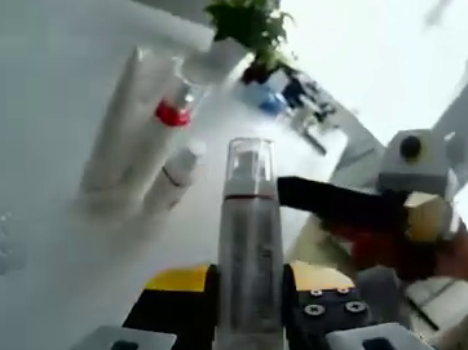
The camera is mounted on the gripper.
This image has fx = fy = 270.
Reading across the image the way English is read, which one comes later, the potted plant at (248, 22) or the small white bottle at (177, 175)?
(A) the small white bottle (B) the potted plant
(B)

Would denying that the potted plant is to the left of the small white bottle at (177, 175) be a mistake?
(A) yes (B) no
(B)

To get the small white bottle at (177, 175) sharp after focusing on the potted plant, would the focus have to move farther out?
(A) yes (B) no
(B)

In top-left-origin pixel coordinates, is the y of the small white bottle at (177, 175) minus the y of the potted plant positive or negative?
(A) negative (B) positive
(B)

